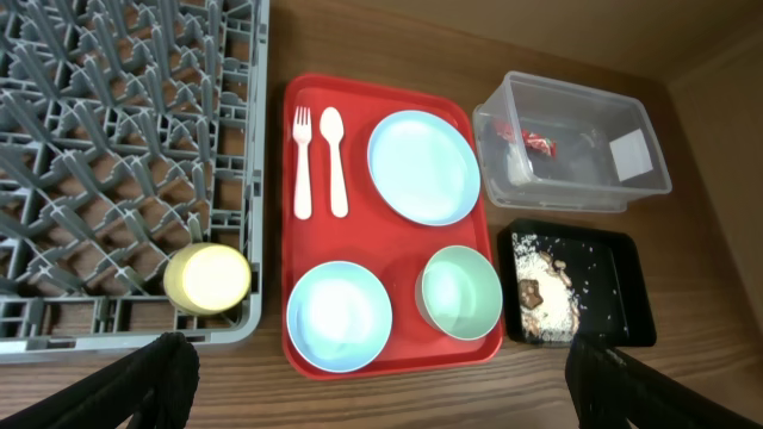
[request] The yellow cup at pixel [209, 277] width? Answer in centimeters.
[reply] about 7.2 cm
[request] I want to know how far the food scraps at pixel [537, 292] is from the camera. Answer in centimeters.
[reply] about 56.8 cm
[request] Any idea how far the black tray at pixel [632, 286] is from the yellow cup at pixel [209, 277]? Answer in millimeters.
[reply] about 644 mm
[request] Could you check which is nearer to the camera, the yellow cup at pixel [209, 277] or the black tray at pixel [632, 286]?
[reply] the yellow cup
